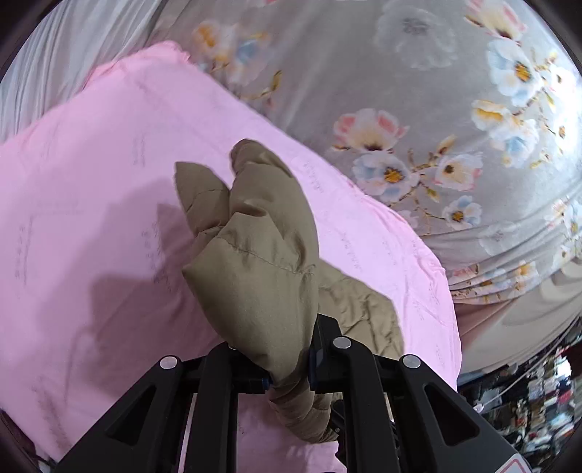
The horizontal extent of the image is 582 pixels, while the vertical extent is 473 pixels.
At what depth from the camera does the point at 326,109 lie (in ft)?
1.831

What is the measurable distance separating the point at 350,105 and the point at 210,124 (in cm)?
37.8

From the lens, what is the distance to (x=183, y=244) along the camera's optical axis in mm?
314

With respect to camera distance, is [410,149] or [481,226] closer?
[410,149]

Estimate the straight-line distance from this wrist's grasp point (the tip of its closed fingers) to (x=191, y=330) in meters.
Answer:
0.199

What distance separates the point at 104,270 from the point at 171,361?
0.834 feet

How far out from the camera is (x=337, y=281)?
1.266ft

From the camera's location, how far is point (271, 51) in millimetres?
442

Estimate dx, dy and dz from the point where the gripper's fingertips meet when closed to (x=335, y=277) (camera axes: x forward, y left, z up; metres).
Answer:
(0.264, -0.078, -0.024)

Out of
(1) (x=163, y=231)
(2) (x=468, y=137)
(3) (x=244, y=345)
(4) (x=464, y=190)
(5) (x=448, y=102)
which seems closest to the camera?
(3) (x=244, y=345)

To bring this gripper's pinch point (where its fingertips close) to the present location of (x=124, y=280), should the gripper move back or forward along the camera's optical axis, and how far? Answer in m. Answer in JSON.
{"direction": "forward", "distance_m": 0.102}

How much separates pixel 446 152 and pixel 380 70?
1.027ft

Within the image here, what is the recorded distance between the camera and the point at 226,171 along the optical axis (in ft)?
1.467

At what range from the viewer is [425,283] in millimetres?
772

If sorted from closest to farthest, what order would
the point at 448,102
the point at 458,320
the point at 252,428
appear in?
the point at 252,428 → the point at 448,102 → the point at 458,320

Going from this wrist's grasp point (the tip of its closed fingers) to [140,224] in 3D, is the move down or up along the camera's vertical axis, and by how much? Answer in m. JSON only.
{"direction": "up", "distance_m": 0.065}

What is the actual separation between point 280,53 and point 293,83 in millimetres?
101

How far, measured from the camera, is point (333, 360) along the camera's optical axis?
75 mm

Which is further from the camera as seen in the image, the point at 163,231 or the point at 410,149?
the point at 410,149

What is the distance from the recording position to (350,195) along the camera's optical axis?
2.274 ft

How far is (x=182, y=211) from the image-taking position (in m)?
0.341

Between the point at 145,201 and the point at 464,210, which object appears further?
the point at 464,210

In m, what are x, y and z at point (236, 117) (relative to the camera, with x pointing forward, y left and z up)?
(0.535, 0.153, 0.349)

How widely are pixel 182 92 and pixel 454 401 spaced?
0.662 meters

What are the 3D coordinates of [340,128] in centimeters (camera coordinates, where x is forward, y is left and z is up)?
(59.8, -14.4, 34.5)

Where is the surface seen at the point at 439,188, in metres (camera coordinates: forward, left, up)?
(0.628, -0.499, 0.189)

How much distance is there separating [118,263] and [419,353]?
2.447 feet
